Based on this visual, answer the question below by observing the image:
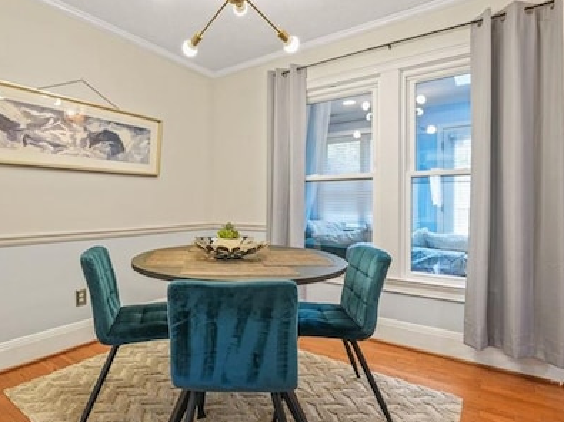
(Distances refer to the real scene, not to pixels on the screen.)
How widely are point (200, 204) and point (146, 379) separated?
1.93 metres

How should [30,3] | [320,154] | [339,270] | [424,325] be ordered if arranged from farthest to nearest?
1. [320,154]
2. [424,325]
3. [30,3]
4. [339,270]

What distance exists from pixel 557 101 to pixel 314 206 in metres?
1.75

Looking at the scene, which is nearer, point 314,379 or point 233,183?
point 314,379

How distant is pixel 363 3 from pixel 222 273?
222 cm

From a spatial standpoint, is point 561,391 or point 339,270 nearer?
point 339,270

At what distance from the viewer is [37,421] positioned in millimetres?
1583

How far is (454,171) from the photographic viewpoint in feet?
9.17

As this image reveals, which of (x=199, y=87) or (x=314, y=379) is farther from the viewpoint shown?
(x=199, y=87)

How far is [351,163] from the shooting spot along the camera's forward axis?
3216 mm

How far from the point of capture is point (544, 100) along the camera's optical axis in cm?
239

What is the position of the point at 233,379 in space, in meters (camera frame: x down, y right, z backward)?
(0.58, -0.18, -1.24)

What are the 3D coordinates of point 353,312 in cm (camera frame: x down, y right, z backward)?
(52, 34, -194)

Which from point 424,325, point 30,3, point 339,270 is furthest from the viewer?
point 424,325

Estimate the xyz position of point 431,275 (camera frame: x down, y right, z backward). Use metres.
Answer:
(0.48, 1.07, -2.89)

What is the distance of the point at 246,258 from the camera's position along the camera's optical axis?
6.14ft

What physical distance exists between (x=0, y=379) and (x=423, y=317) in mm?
2826

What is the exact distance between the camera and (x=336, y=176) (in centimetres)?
327

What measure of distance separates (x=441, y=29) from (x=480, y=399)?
235 centimetres

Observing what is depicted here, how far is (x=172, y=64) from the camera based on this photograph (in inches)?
130

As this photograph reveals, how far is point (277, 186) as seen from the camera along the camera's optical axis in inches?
128

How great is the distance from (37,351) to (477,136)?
3.20 m

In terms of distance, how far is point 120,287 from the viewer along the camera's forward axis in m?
2.85
